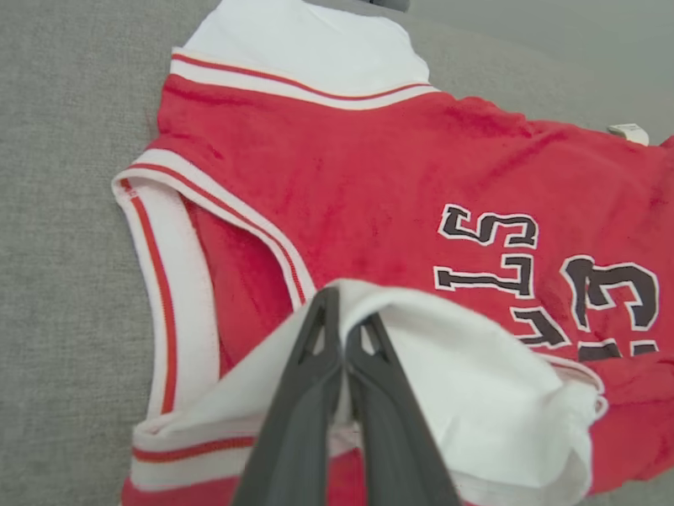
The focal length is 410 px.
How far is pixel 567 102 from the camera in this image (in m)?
0.356

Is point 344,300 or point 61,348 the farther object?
point 61,348

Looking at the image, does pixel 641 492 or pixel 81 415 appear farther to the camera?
pixel 641 492

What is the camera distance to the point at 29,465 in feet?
0.410

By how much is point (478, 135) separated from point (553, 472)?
0.675ft

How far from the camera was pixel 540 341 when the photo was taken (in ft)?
0.655

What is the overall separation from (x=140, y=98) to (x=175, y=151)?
51 mm

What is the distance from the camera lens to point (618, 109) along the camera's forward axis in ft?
1.279

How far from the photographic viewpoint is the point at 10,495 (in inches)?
4.73

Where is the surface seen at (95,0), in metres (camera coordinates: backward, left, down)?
(-0.240, 0.139, -0.145)

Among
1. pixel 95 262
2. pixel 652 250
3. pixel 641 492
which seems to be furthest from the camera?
pixel 652 250

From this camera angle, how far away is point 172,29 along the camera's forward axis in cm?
24.5

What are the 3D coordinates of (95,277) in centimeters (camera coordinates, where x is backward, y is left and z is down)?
(-15.8, 9.1, 0.9)

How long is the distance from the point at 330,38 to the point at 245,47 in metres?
0.059

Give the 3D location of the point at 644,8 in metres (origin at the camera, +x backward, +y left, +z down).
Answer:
(-0.707, -0.546, -0.436)

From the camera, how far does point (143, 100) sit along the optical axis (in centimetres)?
20.8

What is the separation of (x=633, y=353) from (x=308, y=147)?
8.16 inches

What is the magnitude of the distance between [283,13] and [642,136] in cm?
30.7

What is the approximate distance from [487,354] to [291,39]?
0.212 meters

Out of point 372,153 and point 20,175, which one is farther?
point 372,153

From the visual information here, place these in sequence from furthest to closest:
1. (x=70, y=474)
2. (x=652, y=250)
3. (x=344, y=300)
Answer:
(x=652, y=250) → (x=70, y=474) → (x=344, y=300)

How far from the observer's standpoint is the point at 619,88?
1.407 ft

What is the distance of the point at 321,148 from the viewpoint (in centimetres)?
21.5
